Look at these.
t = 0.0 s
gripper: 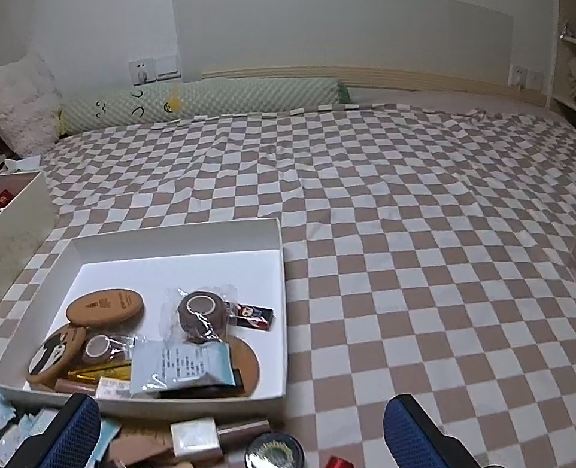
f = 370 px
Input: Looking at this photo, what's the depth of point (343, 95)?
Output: about 1114 millimeters
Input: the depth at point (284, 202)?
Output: about 614 millimeters
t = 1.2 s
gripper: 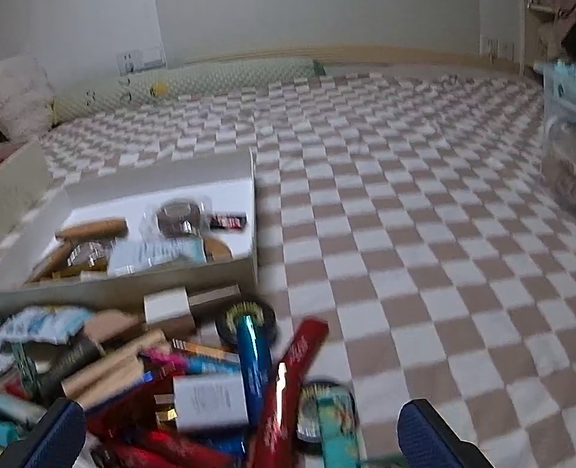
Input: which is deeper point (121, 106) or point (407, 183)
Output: point (121, 106)
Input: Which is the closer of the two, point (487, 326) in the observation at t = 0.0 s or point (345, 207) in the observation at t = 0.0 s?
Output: point (487, 326) in the observation at t = 0.0 s
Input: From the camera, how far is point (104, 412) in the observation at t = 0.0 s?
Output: about 277 millimeters
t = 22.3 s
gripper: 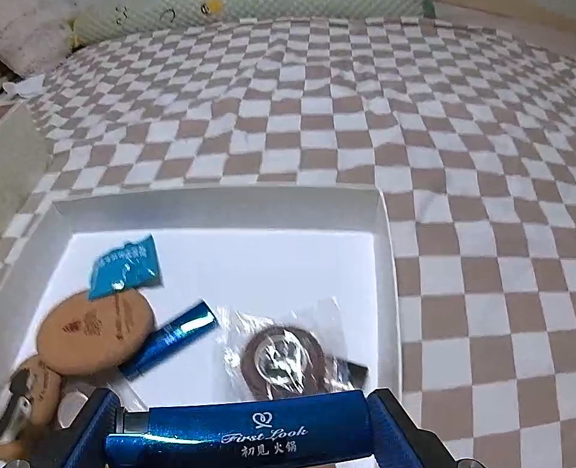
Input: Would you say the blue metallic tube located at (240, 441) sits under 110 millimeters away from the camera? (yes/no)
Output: yes
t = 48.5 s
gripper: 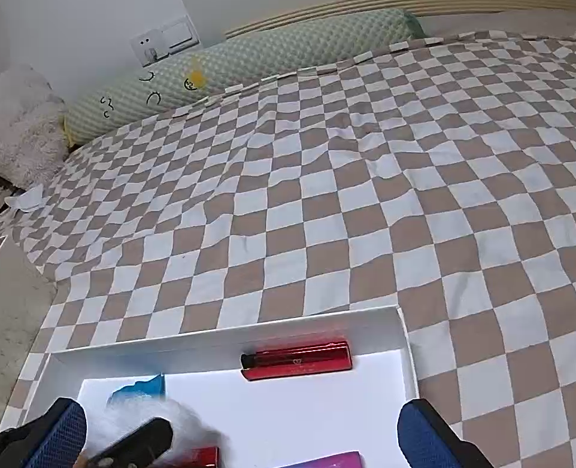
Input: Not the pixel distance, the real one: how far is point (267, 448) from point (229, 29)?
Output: about 907 millimeters
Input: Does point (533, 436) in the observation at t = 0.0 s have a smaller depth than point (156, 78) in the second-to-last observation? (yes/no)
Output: yes
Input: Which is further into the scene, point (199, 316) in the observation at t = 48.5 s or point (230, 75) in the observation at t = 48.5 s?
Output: point (230, 75) in the observation at t = 48.5 s
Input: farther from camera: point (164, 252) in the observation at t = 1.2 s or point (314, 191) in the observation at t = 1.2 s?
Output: point (314, 191) in the observation at t = 1.2 s
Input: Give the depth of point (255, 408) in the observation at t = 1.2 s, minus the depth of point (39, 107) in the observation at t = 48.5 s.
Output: -547 millimeters
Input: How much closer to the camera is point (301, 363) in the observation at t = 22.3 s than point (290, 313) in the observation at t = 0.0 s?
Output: 217 millimeters
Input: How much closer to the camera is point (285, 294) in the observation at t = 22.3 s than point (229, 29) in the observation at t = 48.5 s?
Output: 543 millimeters
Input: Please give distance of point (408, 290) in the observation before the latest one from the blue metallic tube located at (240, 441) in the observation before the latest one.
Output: about 219 millimeters
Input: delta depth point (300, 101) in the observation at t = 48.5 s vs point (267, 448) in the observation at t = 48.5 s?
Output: about 393 millimeters
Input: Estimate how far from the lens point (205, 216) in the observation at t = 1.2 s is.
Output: about 423 millimeters
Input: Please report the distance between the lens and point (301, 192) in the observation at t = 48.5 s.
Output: about 410 millimeters
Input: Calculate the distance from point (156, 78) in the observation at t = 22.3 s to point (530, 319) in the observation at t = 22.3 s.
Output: about 651 millimeters
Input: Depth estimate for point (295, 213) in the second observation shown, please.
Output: about 458 millimeters
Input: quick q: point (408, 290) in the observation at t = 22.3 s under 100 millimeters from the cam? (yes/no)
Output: no
